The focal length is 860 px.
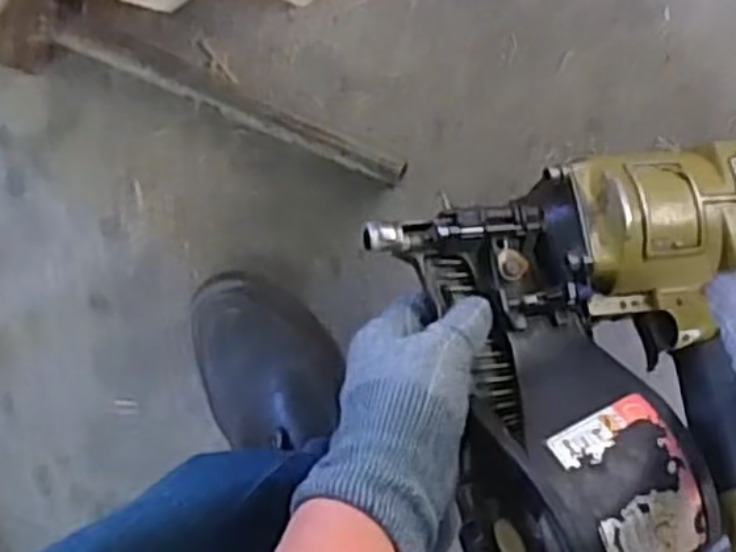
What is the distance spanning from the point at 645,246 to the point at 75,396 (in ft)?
1.621

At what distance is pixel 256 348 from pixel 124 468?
175 mm

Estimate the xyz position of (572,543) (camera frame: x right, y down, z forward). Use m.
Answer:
(0.100, 0.128, 0.421)

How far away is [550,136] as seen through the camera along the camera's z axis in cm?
65.7

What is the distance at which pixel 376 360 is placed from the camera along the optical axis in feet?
1.492

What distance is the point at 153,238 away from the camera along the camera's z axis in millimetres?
754

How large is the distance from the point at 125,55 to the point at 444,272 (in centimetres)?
34.4

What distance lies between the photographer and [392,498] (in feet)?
1.357

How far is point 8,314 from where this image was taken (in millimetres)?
803

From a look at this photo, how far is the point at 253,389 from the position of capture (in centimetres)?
68.0

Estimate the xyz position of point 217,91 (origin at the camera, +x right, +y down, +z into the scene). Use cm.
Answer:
(-11.2, -14.8, 71.1)

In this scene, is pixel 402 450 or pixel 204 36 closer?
pixel 402 450

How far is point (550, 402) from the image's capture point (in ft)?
1.539

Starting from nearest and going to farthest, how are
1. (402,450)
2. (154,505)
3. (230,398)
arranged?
(402,450)
(154,505)
(230,398)

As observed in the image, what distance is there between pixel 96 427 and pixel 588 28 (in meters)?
0.509

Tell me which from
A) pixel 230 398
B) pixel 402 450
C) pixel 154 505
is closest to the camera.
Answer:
pixel 402 450

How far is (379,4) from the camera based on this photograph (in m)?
0.682

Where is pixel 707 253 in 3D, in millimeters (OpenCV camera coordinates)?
(216, -14, 520)

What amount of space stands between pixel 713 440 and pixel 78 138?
0.550m

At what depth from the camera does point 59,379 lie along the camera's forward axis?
790 millimetres

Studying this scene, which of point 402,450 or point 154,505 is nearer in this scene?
point 402,450

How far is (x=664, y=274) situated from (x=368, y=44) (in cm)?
31.3
